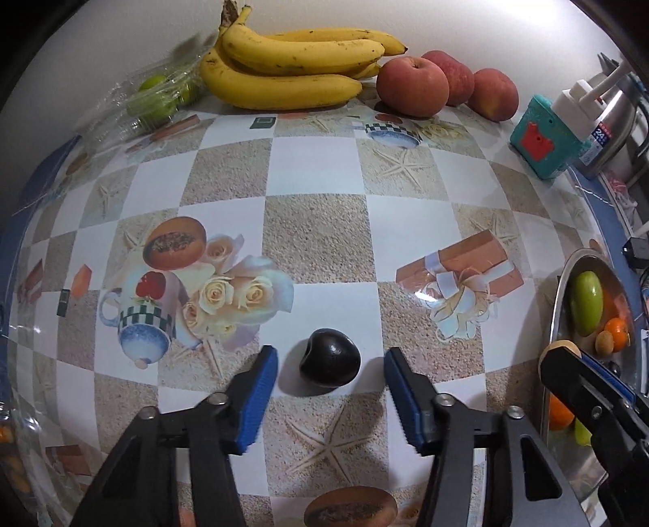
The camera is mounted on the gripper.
| true distance point <410, 240> to point <480, 230> (inches) | 2.5 |
| 3D dist point <520, 421> to point <493, 396> (inches) | 3.3 |
| depth reading for point <480, 230> (inches) | 6.2 |
| measured distance point <460, 391> to point <333, 290> (inches) | 3.8 |
